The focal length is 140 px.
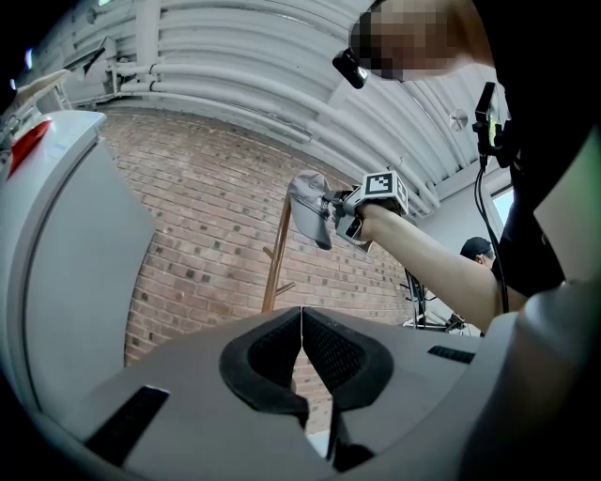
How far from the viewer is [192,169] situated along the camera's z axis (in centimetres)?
71.4

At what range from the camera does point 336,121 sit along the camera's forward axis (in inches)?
34.98

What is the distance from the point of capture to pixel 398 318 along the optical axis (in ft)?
3.507

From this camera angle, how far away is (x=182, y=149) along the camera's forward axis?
716 millimetres

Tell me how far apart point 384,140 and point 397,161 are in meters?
0.400

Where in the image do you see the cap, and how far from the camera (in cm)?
[308,207], 35.0 cm

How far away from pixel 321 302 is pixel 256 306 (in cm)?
38.3

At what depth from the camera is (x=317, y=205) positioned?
1.166 ft

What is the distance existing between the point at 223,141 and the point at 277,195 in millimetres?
636

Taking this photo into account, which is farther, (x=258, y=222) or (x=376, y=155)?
(x=376, y=155)

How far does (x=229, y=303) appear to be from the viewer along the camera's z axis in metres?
0.604

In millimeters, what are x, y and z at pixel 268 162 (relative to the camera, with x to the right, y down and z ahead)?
(-242, -585, 987)

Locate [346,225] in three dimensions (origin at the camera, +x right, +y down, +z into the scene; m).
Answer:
(0.096, -0.028, 0.280)

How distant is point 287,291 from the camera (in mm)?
748

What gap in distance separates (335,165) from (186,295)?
5.170ft

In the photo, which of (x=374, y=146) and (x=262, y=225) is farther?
(x=374, y=146)

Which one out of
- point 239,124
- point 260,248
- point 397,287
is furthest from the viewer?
point 397,287

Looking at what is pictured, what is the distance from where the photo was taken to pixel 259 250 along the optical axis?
75.4 cm
